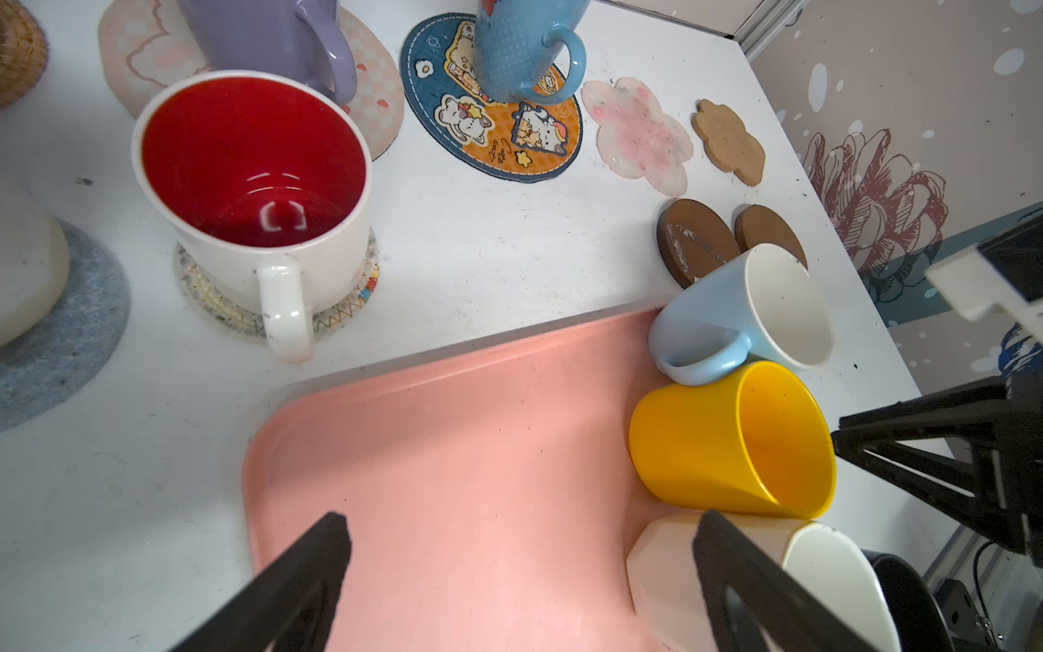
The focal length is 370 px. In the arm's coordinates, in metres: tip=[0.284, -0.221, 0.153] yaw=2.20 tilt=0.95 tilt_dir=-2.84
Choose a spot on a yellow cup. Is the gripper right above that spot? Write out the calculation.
Yellow cup: at (729, 442)
Going straight down, the gripper lands at: (421, 504)
Gap right in the picture ≈ 0.153 m
Gap up in the picture ≈ 0.030 m
Picture right, in the arm's axes = (cos(yaw), sin(yaw)) = (cos(2.20), sin(2.20)) = (-0.589, 0.808)
Picture up, in the arm's axes = (-sin(yaw), cos(yaw)) = (-0.808, -0.589)
Move = gap right × picture right + gap up × picture up = 0.153 × (-0.589, 0.808) + 0.030 × (-0.808, -0.589) = (-0.114, 0.106) m
Target = tip + move = (0.284, -0.221) + (-0.114, 0.106) = (0.170, -0.115) m
Length of the move = √((-0.114)² + 0.106²) = 0.156 m
Lined up (within 0.02 m)? 0.156 ≥ 0.02, so no
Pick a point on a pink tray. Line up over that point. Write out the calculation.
Pink tray: at (469, 458)
Going straight down, the gripper lands at: (421, 504)
Gap right in the picture ≈ 0.026 m
Gap up in the picture ≈ 0.024 m
Picture right, in the arm's axes = (cos(yaw), sin(yaw)) = (cos(2.20), sin(2.20)) = (-0.589, 0.808)
Picture up, in the arm's axes = (-sin(yaw), cos(yaw)) = (-0.808, -0.589)
Move = gap right × picture right + gap up × picture up = 0.026 × (-0.589, 0.808) + 0.024 × (-0.808, -0.589) = (-0.035, 0.007) m
Target = tip + move = (0.284, -0.221) + (-0.035, 0.007) = (0.249, -0.214) m
Length of the move = √((-0.035)² + 0.007²) = 0.036 m
Lined up before moving (within 0.02 m)? 0.036 ≥ 0.02, so no
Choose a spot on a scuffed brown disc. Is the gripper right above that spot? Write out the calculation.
Scuffed brown disc: at (693, 234)
Going straight down, the gripper lands at: (421, 504)
Gap right in the picture ≈ 0.252 m
Gap up in the picture ≈ 0.234 m
Picture right, in the arm's axes = (cos(yaw), sin(yaw)) = (cos(2.20), sin(2.20)) = (-0.589, 0.808)
Picture up, in the arm's axes = (-sin(yaw), cos(yaw)) = (-0.808, -0.589)
Move = gap right × picture right + gap up × picture up = 0.252 × (-0.589, 0.808) + 0.234 × (-0.808, -0.589) = (-0.338, 0.066) m
Target = tip + move = (0.284, -0.221) + (-0.338, 0.066) = (-0.054, -0.155) m
Length of the move = √((-0.338)² + 0.066²) = 0.344 m
Lined up (within 0.02 m)? 0.344 ≥ 0.02, so no
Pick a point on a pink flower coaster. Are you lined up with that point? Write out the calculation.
Pink flower coaster: at (646, 145)
Going straight down, the gripper lands at: (421, 504)
Gap right in the picture ≈ 0.213 m
Gap up in the picture ≈ 0.337 m
Picture right, in the arm's axes = (cos(yaw), sin(yaw)) = (cos(2.20), sin(2.20)) = (-0.589, 0.808)
Picture up, in the arm's axes = (-sin(yaw), cos(yaw)) = (-0.808, -0.589)
Move = gap right × picture right + gap up × picture up = 0.213 × (-0.589, 0.808) + 0.337 × (-0.808, -0.589) = (-0.398, -0.026) m
Target = tip + move = (0.284, -0.221) + (-0.398, -0.026) = (-0.114, -0.247) m
Length of the move = √((-0.398)² + (-0.026)²) = 0.399 m
Lined up (within 0.02 m)? 0.399 ≥ 0.02, so no
